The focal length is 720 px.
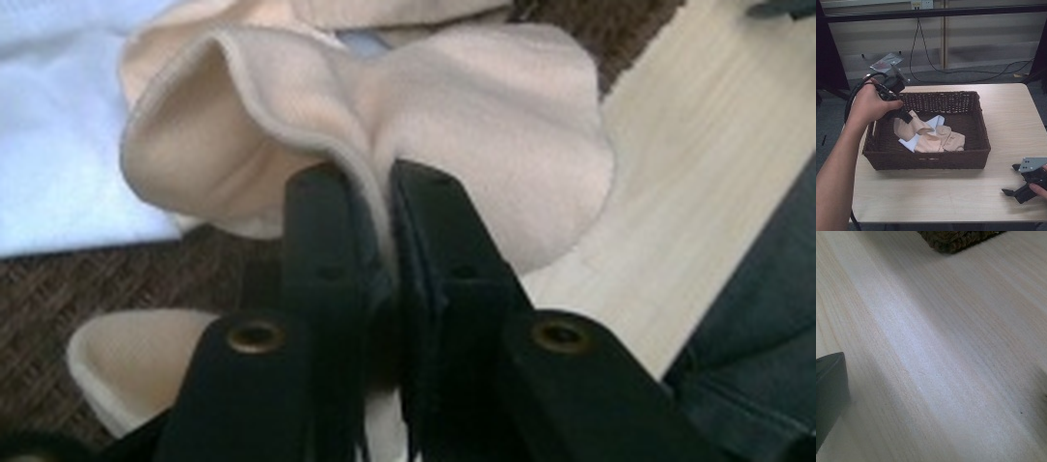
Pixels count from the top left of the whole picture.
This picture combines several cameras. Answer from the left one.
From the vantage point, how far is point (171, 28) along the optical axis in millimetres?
245

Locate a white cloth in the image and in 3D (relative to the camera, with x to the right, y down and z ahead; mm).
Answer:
(44, 42), at (-140, -73, 256)

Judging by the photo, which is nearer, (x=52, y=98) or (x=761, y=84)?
(x=52, y=98)

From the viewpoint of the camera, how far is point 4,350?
264 millimetres

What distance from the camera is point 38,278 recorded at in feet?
0.88

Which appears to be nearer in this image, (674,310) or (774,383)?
(674,310)

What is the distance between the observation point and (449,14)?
307 millimetres

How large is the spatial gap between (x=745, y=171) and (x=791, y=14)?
84 mm

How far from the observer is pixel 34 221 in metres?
0.26

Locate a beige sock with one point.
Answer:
(459, 117)

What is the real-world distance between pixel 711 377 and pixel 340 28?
37.2 centimetres

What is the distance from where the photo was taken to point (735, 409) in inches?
19.84

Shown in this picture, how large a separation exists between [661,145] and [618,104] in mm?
31

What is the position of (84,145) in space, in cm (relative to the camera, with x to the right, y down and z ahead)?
(-12.6, -3.3, 26.5)

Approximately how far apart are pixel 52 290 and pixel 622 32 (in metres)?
0.23

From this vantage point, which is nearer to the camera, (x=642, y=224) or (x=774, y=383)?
(x=642, y=224)

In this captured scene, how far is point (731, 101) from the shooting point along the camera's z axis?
40.8 cm

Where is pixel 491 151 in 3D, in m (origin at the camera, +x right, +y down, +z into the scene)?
(0.012, -0.012, 0.111)

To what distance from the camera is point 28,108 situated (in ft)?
0.85
